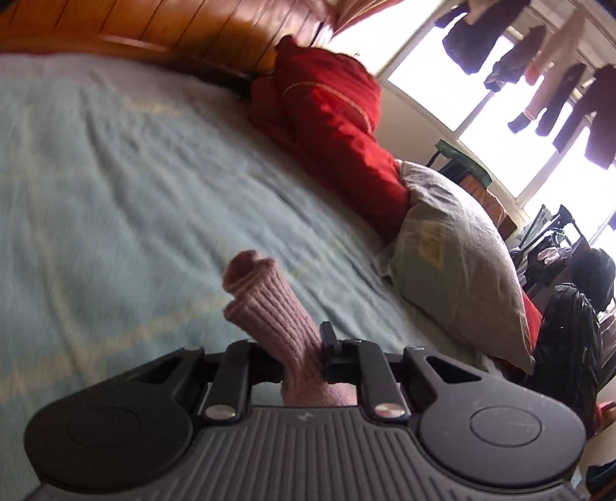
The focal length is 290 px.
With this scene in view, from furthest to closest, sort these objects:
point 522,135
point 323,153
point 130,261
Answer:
point 522,135, point 323,153, point 130,261

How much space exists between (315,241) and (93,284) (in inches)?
12.44

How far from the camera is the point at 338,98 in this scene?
0.664 metres

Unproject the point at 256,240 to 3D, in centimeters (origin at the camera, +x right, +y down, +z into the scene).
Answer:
(-5.4, -2.1, 31.9)

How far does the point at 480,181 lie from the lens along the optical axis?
142.3 centimetres

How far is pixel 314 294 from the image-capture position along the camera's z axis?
321 mm

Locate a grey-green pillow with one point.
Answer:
[457,254]

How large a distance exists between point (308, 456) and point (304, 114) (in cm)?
67.5

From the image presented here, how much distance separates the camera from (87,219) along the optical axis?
6.78 inches

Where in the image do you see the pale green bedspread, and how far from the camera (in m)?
(115, 192), 0.211 m

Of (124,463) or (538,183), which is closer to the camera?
(124,463)

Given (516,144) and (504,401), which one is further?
(516,144)

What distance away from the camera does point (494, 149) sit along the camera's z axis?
185.3cm

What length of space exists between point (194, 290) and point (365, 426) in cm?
18.1

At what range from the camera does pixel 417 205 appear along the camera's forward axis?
0.601 meters

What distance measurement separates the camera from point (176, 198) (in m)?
0.270

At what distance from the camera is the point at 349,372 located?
0.313 feet

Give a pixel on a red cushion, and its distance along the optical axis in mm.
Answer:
[327, 127], 603 mm

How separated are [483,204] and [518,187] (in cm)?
85.8

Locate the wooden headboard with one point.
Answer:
[153,30]

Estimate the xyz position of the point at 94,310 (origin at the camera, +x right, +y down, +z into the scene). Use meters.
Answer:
(-0.127, 0.031, 0.137)
